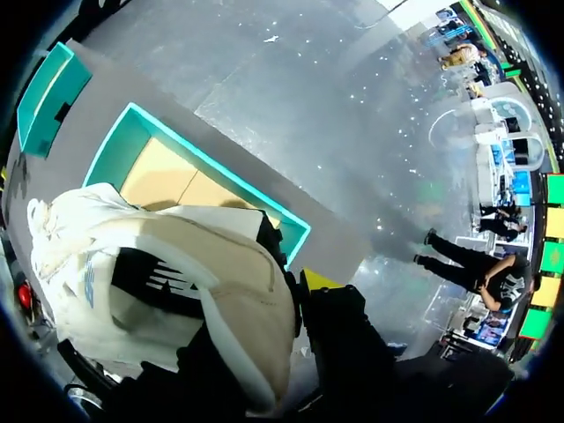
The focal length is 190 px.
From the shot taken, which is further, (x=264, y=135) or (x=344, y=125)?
(x=344, y=125)

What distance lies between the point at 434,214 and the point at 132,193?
2.779 metres

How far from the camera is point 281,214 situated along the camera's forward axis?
0.960 feet

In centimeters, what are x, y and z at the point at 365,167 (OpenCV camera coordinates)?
(68.5, -30.2, 145.4)

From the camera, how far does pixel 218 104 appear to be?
42.69 inches

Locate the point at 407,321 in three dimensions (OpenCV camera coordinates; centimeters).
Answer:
(175.1, 166.9, 182.2)

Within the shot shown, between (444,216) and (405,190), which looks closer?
(405,190)

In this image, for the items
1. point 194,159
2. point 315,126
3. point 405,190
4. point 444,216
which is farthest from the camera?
point 444,216

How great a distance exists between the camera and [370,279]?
1.509 m

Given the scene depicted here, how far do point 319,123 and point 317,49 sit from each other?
0.846 metres

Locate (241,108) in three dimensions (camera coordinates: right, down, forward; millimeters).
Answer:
(-287, -645, 1134)

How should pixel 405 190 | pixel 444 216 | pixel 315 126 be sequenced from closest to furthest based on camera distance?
pixel 315 126 < pixel 405 190 < pixel 444 216

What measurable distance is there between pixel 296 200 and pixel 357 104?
148.2 centimetres

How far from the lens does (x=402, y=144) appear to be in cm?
162.9

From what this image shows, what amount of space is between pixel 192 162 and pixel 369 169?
4.867 ft

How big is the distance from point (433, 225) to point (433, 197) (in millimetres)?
358

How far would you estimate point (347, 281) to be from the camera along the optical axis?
48.5 cm

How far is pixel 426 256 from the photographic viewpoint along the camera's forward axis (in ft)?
5.727

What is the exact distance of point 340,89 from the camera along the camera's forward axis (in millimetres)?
1377

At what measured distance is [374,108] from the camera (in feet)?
4.925

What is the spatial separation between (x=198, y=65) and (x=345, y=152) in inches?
52.64

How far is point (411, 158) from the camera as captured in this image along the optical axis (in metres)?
1.687

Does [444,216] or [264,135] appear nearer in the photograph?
[264,135]
